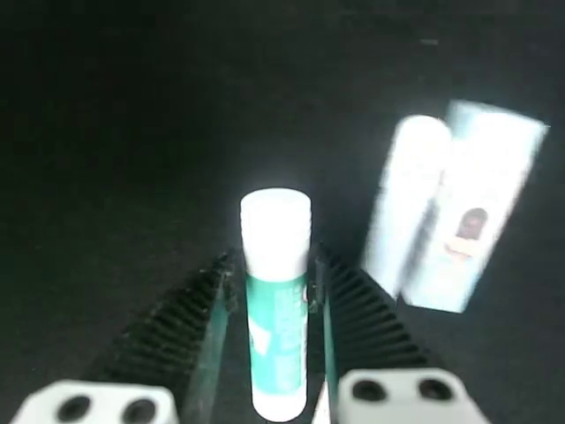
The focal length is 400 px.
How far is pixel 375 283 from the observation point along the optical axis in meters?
0.113

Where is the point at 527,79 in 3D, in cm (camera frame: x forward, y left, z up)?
(11.0, -6.9, 3.5)

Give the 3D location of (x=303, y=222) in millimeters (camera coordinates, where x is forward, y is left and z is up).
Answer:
(121, -8, -5)

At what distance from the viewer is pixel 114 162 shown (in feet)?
0.402

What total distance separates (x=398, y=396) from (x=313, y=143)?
7.0cm

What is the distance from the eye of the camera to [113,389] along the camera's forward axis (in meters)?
0.077

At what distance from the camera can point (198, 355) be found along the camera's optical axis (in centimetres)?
8.9

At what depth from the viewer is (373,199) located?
12.5 centimetres

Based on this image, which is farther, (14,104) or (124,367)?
(14,104)

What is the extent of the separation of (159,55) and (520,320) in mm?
149

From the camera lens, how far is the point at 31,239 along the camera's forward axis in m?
0.135

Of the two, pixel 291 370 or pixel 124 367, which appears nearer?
pixel 124 367

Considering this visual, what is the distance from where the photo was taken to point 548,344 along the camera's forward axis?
0.487ft

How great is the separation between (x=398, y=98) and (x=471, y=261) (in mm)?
55

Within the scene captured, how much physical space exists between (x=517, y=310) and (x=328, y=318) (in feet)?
0.275

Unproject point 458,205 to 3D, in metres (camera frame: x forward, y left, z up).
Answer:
(0.116, -0.052, 0.000)

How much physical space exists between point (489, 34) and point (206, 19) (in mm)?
75

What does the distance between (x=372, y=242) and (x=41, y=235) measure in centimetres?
10.9

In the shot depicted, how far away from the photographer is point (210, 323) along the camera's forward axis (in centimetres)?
10.1

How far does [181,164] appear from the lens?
0.123 meters

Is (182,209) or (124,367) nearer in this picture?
(124,367)
